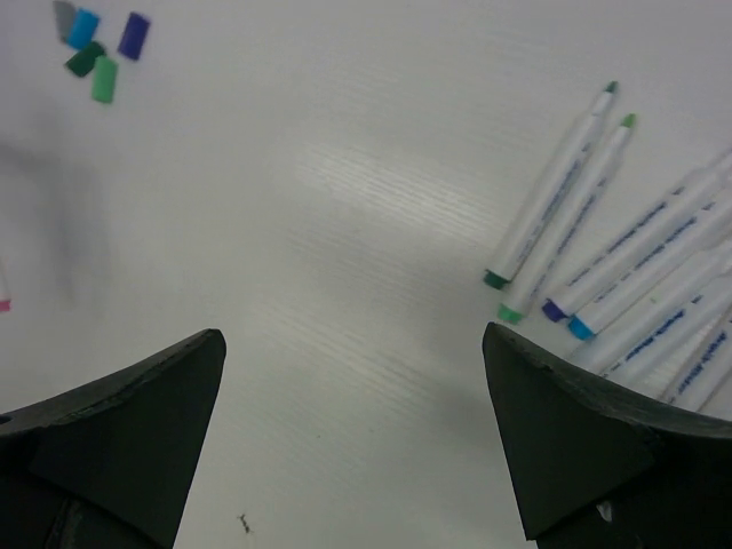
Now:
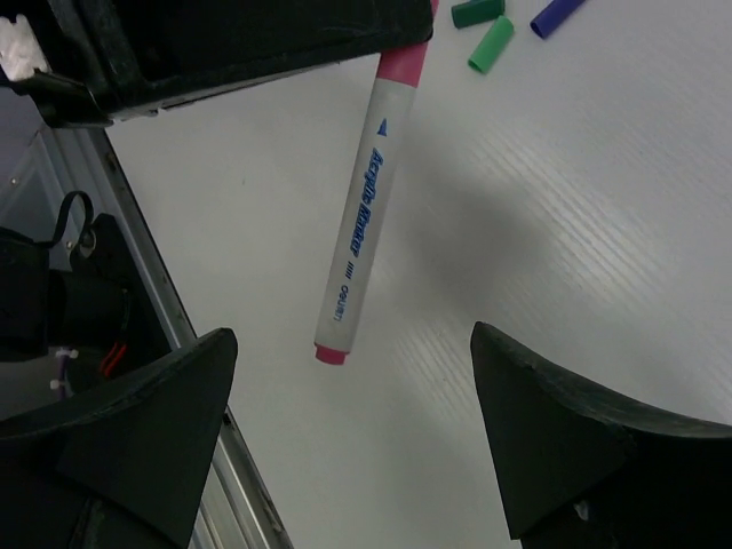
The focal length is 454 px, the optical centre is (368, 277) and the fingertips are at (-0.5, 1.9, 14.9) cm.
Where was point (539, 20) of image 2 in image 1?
[123, 46]
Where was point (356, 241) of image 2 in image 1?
out of view
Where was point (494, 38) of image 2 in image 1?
[102, 73]
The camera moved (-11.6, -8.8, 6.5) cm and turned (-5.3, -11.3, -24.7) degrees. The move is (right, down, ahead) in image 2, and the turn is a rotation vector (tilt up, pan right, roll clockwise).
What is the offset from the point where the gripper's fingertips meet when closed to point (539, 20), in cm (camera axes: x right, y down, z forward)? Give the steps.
In image 1: (123, 46)
Lens distortion: small
Corrected for the turn = (123, 46) rotated by (5.3, 11.3, 24.7) degrees = (339, -57)
Disparity in x = 339 − 539 = -200 px
Pixels from centre = 339 − 368 = -29 px
Depth = (focal length × move right − pixels from centre × move ahead) / disparity = (454 × (-11.6) − (-29) × 6.5) / (-200) = (-5266.4 − (-188.5)) / (-200) = -5077.9 / (-200) = 25.4 cm
Right of the camera ≈ 9.7 cm
Down from the camera ≈ -14.6 cm
Offset = (right, down, depth) − fingertips = (9.7, -14.6, 25.4) − (-0.5, 1.9, 14.9) = (10.2, -16.5, 10.5) cm
Between the fingers? no
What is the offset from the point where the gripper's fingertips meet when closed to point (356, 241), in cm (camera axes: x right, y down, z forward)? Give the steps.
In image 1: out of view, so can't triangulate
Depth ≈ 14.0 cm
Right of the camera = (x − centre x) × depth / focal length = (356 − 368) × 14.0 / 454 = -0.4 cm
Down from the camera = (y − centre y) × depth / focal length = (241 − 277) × 14.0 / 454 = -1.1 cm
Offset = (right, down, depth) − fingertips = (-0.4, -1.1, 14.0) − (-0.5, 1.9, 14.9) = (0.1, -3.0, -0.9) cm
Between the fingers? no
